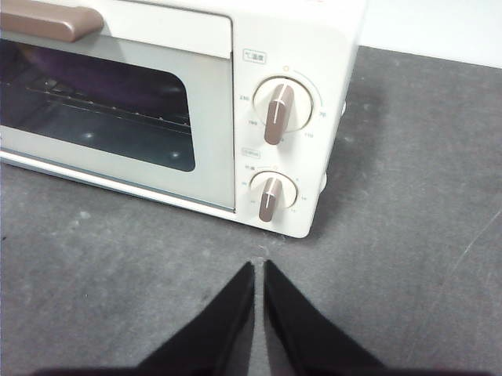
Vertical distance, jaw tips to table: 16 centimetres.
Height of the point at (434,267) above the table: 0 centimetres.
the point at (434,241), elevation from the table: 0 centimetres.
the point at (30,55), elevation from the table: 15 centimetres.
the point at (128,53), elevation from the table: 16 centimetres.
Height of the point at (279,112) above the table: 16 centimetres.
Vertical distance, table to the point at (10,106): 9 centimetres.
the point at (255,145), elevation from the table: 12 centimetres.
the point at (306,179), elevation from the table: 10 centimetres.
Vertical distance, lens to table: 27 centimetres.
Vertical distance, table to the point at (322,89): 17 centimetres.
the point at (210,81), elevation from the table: 16 centimetres.
